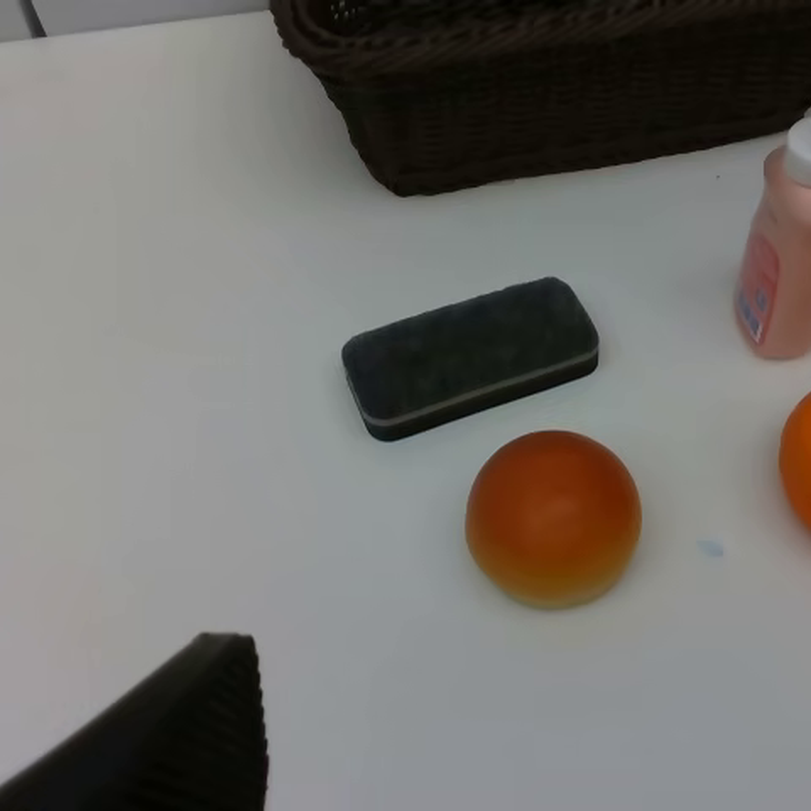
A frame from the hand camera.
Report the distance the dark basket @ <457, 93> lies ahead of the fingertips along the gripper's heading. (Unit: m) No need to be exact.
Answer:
0.36 m
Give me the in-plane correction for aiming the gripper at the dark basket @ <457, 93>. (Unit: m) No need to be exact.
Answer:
0.04 m to the left and 0.03 m up
